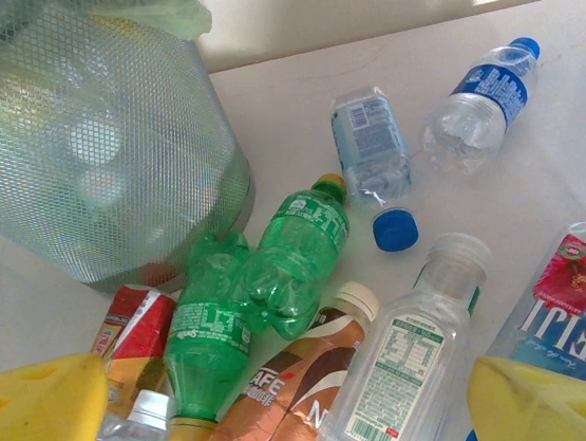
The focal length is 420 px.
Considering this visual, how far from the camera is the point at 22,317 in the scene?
422 mm

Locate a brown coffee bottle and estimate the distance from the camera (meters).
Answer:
[295,387], 0.241 meters

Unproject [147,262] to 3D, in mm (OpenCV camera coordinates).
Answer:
(-122, 35, 344)

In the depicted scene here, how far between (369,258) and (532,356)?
0.14 metres

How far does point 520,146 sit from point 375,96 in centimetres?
13.3

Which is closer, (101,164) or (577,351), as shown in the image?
(577,351)

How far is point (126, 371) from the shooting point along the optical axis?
286 mm

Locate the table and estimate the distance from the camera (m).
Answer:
(295,112), 0.496 m

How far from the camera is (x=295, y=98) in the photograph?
51.3cm

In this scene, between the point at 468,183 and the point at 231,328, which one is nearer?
the point at 231,328

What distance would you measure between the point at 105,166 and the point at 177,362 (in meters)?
0.14

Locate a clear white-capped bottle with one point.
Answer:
[400,366]

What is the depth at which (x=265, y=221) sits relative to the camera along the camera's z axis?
0.40 m

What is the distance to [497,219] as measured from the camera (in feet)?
1.08

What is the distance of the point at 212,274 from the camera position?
0.31m

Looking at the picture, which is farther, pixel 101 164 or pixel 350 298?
pixel 350 298

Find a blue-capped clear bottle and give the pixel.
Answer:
(478, 95)

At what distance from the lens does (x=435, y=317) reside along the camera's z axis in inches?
9.38

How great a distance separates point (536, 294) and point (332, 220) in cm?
13.9

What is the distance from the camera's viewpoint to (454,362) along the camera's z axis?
0.739 feet

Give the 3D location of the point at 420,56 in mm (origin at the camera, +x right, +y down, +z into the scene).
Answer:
(149, -191, 489)
